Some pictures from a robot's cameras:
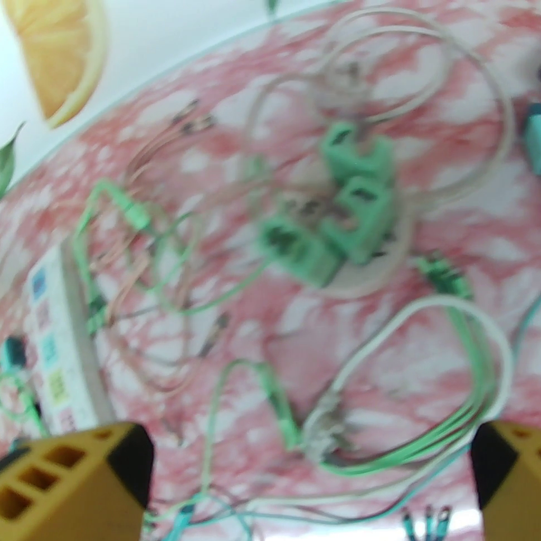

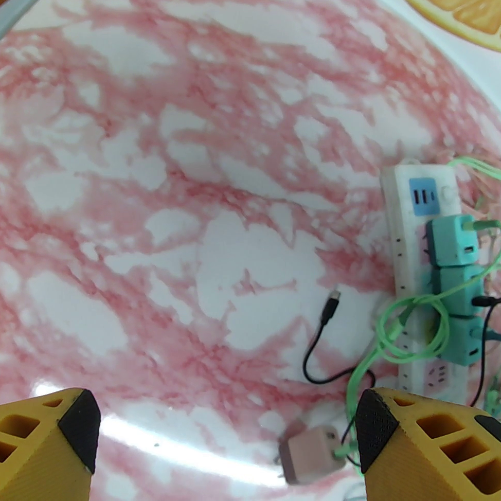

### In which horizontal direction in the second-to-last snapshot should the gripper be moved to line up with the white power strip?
Left.

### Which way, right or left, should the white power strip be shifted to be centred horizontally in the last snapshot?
Left.

